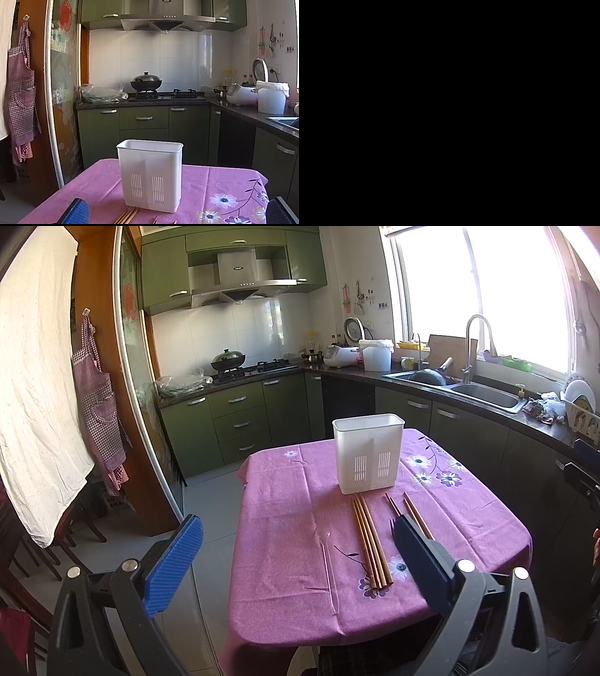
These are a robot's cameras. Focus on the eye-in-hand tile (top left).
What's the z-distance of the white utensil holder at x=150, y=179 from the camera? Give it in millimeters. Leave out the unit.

478

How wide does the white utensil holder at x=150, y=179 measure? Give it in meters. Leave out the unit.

0.143

